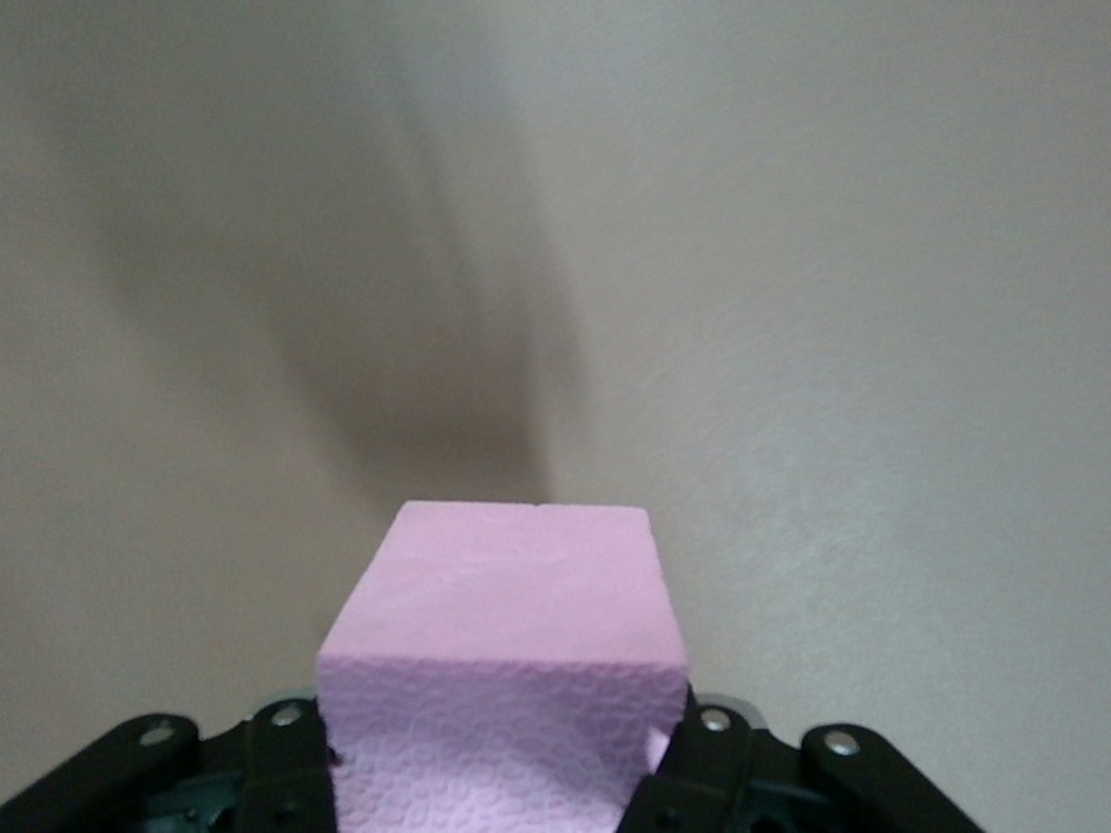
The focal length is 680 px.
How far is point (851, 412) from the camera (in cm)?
23.5
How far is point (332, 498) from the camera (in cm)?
24.8
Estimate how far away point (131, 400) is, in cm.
24.1
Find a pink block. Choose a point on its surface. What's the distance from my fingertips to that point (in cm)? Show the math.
Where the fingertips would meet: at (518, 678), depth ~ 16.4 cm
Pink block: at (504, 658), depth ~ 11.1 cm
Ahead = object depth - fingertip depth = 11.1 - 16.4 = -5.3 cm
Right of the fingertips ~ 0.1 cm
Down from the fingertips ~ -2.4 cm
Total distance = sqrt(ahead**2 + right**2 + down**2) = sqrt((-5.3)**2 + 0.1**2 + (-2.4)**2) = 5.8 cm
